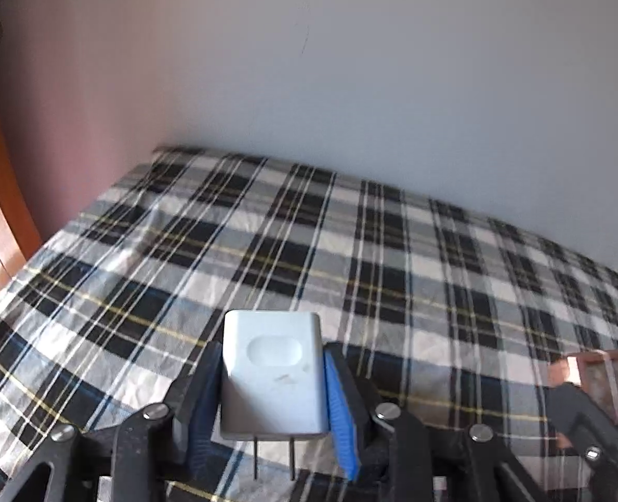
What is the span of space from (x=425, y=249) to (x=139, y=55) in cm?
35.0

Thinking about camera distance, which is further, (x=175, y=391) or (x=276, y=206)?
(x=276, y=206)

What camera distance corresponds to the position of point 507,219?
0.30 meters

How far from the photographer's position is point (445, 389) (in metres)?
0.15

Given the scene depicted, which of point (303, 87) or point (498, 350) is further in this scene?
point (303, 87)

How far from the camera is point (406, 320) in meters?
0.18

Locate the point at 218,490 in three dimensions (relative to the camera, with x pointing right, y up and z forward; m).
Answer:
(-0.034, -0.096, 0.097)

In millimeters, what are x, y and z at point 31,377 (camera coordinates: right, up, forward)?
(-146, -66, 111)

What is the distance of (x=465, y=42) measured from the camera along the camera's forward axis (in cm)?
21.0

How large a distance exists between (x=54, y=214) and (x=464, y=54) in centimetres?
66.3

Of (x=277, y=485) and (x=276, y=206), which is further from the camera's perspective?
(x=276, y=206)

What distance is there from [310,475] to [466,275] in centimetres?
17.9

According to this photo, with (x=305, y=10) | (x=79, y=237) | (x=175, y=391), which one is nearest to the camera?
(x=175, y=391)

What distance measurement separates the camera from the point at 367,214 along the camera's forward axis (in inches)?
10.26

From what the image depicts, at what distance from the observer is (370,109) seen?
27.2cm

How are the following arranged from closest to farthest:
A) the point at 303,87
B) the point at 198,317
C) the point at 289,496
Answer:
the point at 289,496 < the point at 198,317 < the point at 303,87

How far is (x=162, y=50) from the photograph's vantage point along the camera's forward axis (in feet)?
0.86

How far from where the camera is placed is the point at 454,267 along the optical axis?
0.741ft

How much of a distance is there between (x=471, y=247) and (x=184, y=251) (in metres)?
0.23

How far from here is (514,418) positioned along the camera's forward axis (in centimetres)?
13.5

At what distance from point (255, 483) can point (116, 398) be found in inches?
2.99

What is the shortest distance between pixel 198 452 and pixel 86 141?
0.45 metres

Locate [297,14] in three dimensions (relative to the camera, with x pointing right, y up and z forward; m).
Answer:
(-0.003, 0.212, 0.228)
